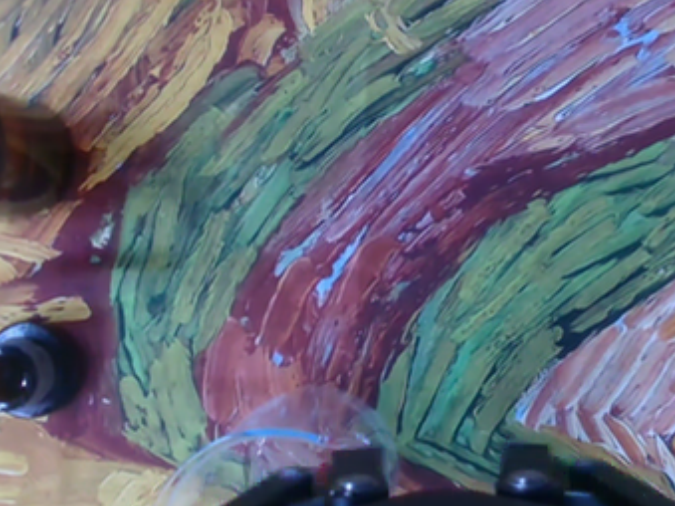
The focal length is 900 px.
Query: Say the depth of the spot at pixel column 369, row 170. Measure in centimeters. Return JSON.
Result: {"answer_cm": 42.4}
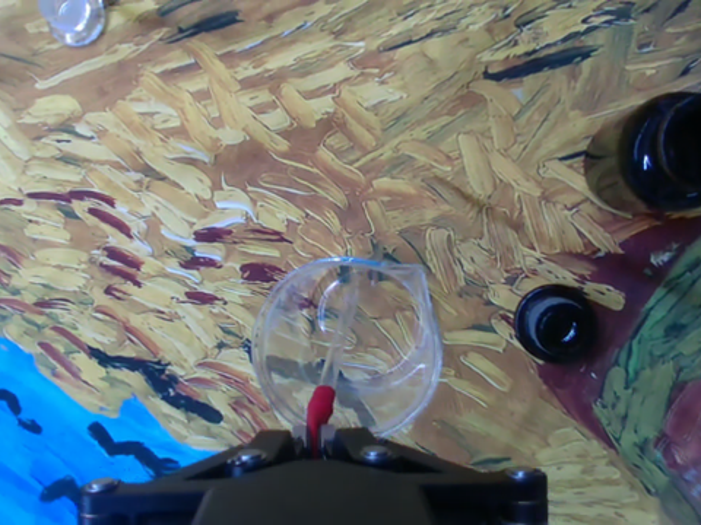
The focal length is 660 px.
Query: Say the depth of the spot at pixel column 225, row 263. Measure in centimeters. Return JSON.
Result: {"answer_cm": 41.0}
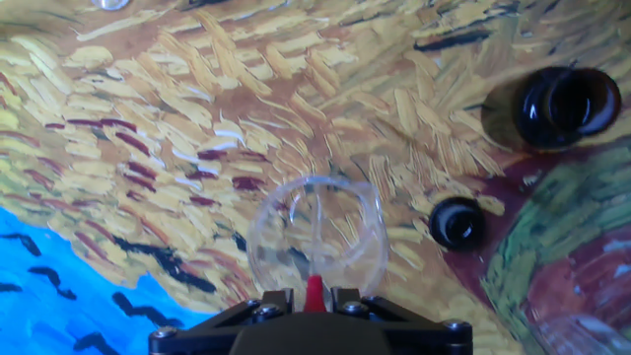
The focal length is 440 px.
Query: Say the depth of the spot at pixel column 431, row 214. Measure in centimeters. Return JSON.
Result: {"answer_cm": 36.8}
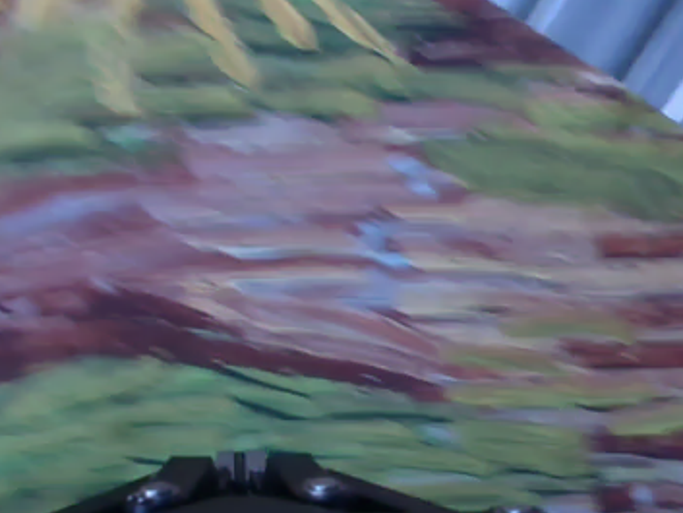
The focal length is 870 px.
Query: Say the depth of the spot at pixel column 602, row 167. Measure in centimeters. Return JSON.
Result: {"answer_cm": 32.3}
